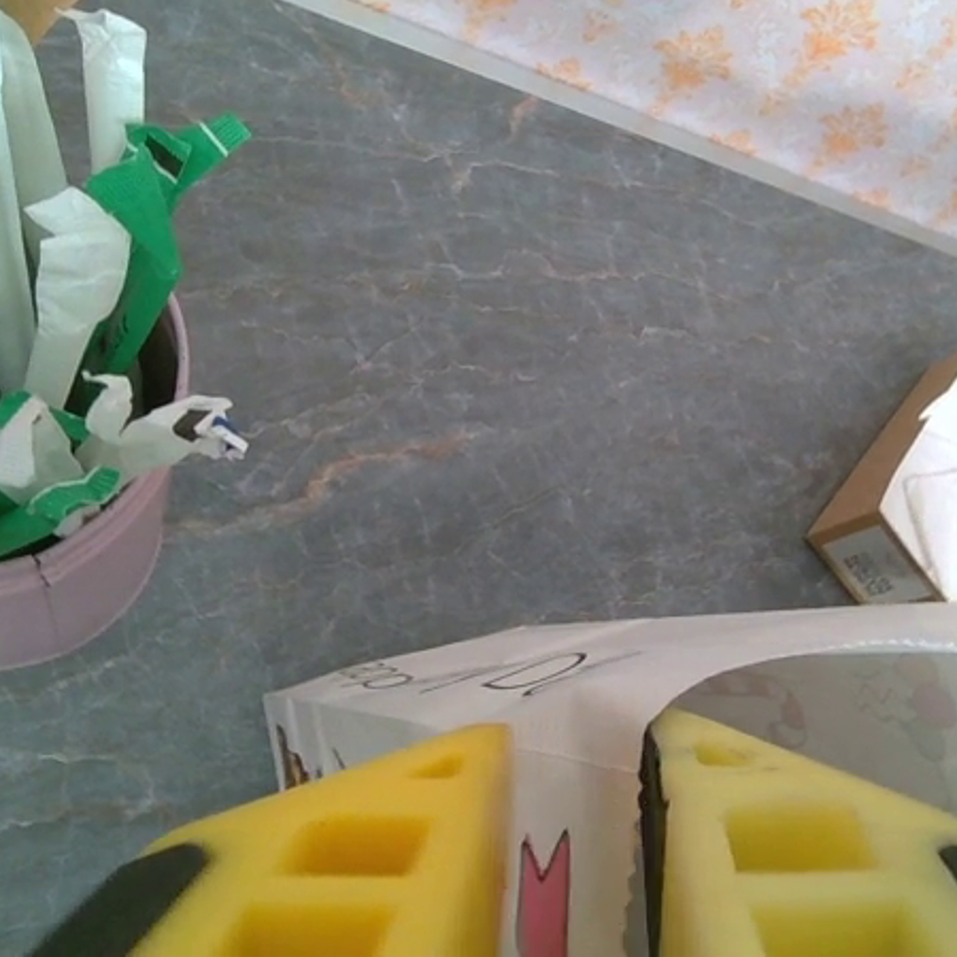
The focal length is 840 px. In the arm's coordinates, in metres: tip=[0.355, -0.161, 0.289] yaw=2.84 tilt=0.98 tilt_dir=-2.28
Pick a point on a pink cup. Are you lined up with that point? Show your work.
Pink cup: at (62, 583)
Going straight down, the gripper lands at: (213, 799)
Error right in the image: about -0.060 m
Error up in the image: about 0.046 m
Image right, in the arm's axes = (cos(yaw), sin(yaw)) = (cos(2.84), sin(2.84)) = (-0.955, 0.297)
Image up, in the arm's axes = (-sin(yaw), cos(yaw)) = (-0.297, -0.955)
Move = error right * image right + error up * image up = -0.060 * (-0.955, 0.297) + 0.046 * (-0.297, -0.955) = (0.044, -0.062) m
New position = tip + move = (0.355, -0.161) + (0.044, -0.062) = (0.399, -0.223) m
Length of the move = sqrt(0.044^2 + (-0.062)^2) = 0.076 m
Lined up (within 0.02 m)? 0.076 >= 0.02, so no
